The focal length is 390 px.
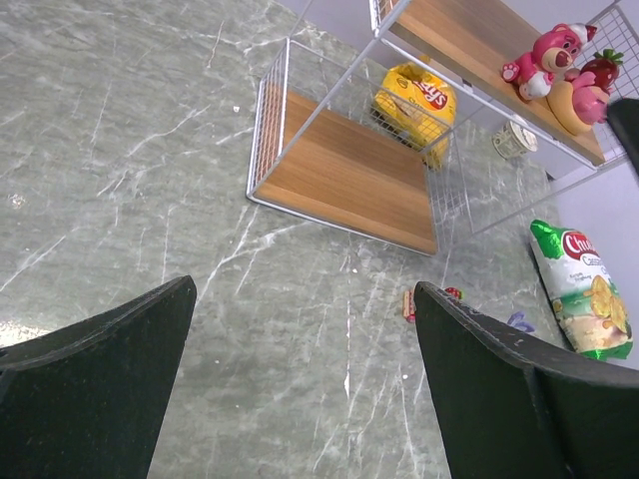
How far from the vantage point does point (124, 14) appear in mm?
467

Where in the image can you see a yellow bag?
(414, 95)

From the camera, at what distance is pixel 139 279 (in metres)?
0.357

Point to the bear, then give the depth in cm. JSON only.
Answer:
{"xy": [546, 67], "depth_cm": 32.3}

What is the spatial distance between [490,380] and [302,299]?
1.201 feet

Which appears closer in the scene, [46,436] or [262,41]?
[46,436]

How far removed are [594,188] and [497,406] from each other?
40.54 inches

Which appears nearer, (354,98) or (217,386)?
(217,386)

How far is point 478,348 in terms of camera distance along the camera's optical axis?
88 mm

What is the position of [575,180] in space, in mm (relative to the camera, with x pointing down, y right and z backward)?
(-152, 632, -949)

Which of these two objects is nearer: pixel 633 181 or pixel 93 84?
pixel 93 84

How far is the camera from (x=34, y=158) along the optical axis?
0.351 metres

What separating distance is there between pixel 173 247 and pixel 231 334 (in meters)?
0.103

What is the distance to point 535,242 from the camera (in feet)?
2.400

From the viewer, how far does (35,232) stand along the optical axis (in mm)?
328

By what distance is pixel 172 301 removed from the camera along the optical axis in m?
0.129

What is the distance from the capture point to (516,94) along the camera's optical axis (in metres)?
0.343

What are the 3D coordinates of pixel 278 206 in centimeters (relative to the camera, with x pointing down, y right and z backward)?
(-4.3, -4.8, -47.0)

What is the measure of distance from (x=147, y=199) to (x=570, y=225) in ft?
3.067
